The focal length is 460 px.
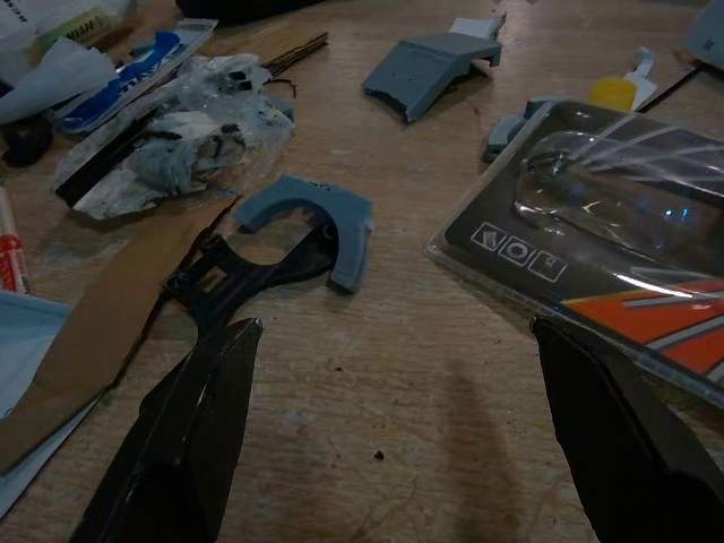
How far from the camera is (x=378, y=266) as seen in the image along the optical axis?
16.5 centimetres

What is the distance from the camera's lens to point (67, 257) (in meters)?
0.18

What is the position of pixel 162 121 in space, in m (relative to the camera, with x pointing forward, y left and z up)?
(0.193, 0.087, 0.061)

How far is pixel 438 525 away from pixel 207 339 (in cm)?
7.2

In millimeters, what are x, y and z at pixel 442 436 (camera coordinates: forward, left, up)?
(123, -21, -46)

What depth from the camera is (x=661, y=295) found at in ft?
0.46

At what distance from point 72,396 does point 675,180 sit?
20.9 cm

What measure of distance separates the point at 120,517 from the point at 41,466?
96 millimetres

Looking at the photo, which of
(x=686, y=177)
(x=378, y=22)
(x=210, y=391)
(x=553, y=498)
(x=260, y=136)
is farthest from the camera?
(x=378, y=22)

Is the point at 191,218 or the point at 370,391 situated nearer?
the point at 370,391

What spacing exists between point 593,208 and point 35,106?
0.27 m

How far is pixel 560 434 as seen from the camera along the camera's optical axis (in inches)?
3.58

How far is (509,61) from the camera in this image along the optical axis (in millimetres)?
259

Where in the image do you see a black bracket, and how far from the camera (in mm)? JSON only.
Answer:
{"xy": [243, 277], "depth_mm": 162}

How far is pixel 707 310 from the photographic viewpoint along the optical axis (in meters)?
0.13

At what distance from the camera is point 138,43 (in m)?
0.31

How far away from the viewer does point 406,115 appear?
0.23 metres

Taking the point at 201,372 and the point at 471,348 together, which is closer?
the point at 201,372
